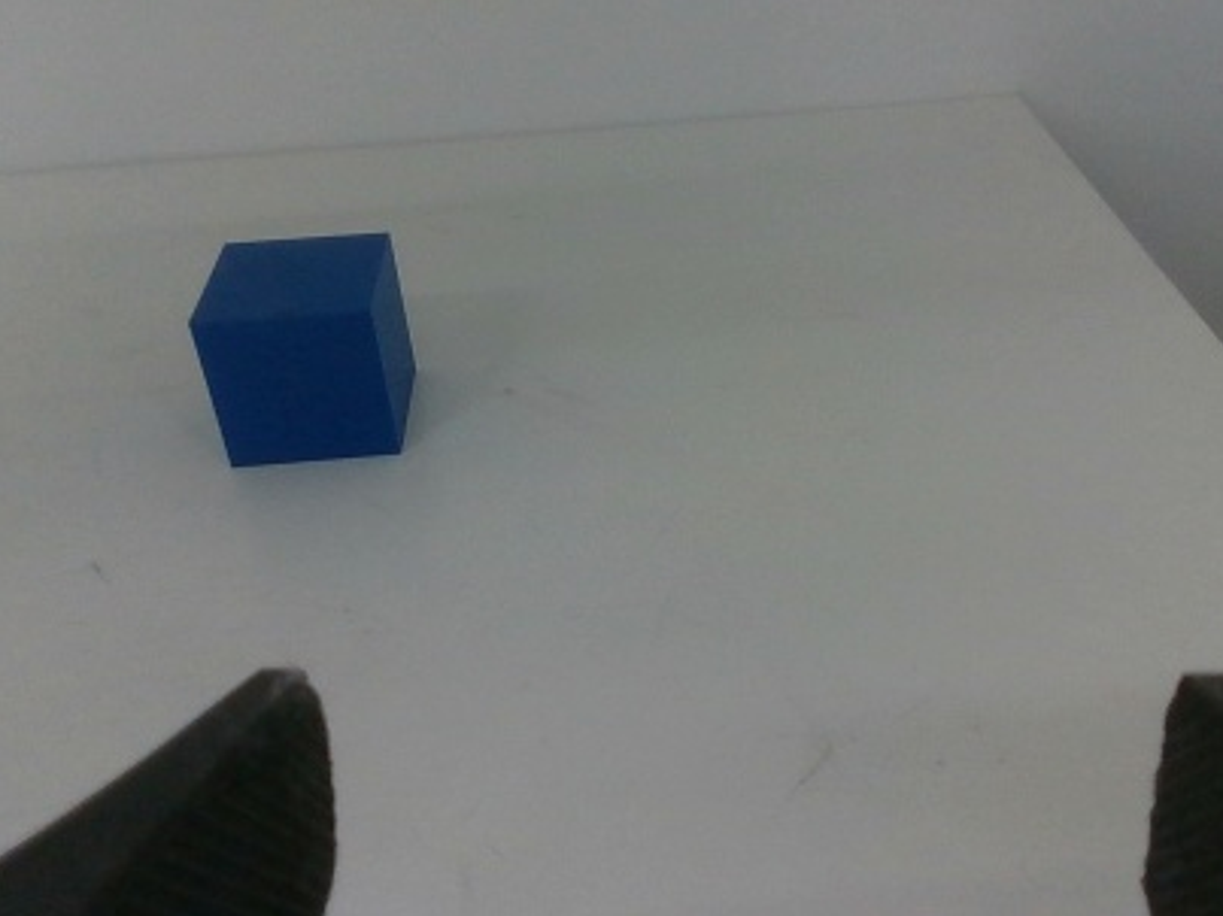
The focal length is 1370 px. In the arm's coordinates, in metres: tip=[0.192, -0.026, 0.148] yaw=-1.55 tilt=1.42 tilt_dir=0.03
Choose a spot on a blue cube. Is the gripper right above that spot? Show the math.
Blue cube: pixel (304, 353)
Where the gripper would land: below the image
Gap right in the image: about -0.117 m
Gap up in the image: about 0.260 m
Image right, in the arm's axes = (cos(yaw), sin(yaw)) = (cos(-1.55), sin(-1.55)) = (0.021, -1.000)
Image up, in the arm's axes = (-sin(yaw), cos(yaw)) = (1.000, 0.021)
Move = gap right * image right + gap up * image up = -0.117 * (0.021, -1.000) + 0.260 * (1.000, 0.021) = (0.258, 0.122) m
New position = tip + move = (0.192, -0.026) + (0.258, 0.122) = (0.450, 0.096) m
Distance to move = sqrt(0.258^2 + 0.122^2) = 0.285 m
Lined up (within 0.02 m)? 0.285 >= 0.02, so no
